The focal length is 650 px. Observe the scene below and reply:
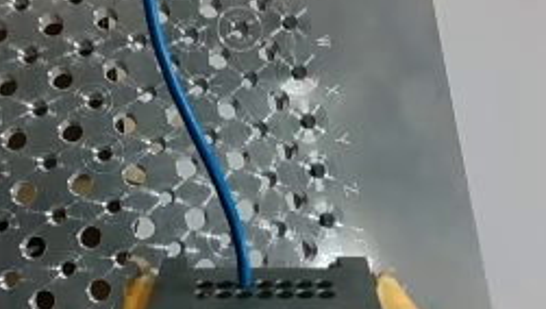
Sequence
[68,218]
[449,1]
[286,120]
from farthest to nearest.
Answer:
[449,1] > [286,120] > [68,218]

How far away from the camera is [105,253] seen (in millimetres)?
239

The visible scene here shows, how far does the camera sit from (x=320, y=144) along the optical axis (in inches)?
10.32

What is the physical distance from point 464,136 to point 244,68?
3.89 inches

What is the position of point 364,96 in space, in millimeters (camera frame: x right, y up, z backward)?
(37, 23, -269)

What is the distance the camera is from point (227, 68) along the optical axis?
258 millimetres

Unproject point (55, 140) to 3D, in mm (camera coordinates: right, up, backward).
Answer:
(-80, 5, -241)

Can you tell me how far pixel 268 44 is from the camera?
264mm

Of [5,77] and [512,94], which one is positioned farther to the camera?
[512,94]

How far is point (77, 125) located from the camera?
24.5 centimetres

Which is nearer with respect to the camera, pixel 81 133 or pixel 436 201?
pixel 81 133

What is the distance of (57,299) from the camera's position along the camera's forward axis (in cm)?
23.3

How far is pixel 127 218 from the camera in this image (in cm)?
24.2

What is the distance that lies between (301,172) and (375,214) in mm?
34

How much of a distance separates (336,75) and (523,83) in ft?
0.285

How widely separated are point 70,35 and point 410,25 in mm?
135

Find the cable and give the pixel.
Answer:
(196, 138)

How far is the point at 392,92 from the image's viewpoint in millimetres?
271
